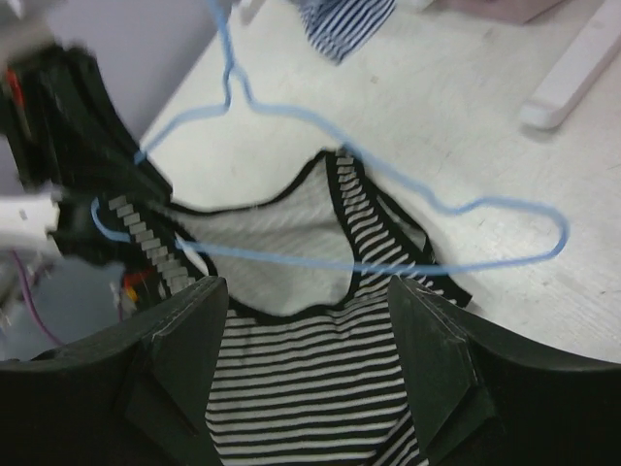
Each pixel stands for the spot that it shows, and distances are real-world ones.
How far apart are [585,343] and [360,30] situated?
1.384ft

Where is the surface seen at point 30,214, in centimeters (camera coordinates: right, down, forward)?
(-34.1, -2.2, 46.3)

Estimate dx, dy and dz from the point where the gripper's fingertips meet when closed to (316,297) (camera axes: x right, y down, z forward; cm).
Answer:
(1.1, 4.9, 24.7)

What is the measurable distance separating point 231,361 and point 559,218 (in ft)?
1.03

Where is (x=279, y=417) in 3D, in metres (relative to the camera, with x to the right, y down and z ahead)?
(-0.024, 0.158, 0.322)

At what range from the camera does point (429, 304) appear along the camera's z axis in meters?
0.11

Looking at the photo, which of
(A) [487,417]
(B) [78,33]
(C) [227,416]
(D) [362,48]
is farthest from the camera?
(B) [78,33]

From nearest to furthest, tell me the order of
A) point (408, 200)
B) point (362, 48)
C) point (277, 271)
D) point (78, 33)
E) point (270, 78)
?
point (408, 200) → point (277, 271) → point (362, 48) → point (270, 78) → point (78, 33)

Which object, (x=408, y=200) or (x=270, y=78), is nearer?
(x=408, y=200)

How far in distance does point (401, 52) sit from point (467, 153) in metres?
0.17

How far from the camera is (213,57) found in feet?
2.27

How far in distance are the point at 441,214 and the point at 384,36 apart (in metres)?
0.25

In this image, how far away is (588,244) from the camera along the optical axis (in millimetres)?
289

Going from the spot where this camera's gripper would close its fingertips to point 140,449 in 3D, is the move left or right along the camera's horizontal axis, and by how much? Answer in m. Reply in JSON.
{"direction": "left", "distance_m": 0.032}

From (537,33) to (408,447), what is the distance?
0.39 metres

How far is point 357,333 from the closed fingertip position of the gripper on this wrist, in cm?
19.2

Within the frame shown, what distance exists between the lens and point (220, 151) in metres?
0.59

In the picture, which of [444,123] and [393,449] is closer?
[393,449]

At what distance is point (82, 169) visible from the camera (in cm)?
29.8

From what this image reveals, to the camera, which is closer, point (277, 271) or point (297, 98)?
point (277, 271)

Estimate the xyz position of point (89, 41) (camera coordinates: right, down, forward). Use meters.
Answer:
(-0.369, -0.321, 0.636)

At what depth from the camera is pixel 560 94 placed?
0.32 meters

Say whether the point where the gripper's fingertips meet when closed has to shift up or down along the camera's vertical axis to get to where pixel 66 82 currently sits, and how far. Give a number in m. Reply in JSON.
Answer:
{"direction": "up", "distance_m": 0.123}

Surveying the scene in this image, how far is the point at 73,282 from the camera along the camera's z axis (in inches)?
28.47

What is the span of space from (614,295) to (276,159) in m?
0.39

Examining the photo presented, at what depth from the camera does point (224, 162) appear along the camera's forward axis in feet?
1.89

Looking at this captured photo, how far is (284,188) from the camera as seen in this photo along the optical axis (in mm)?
473
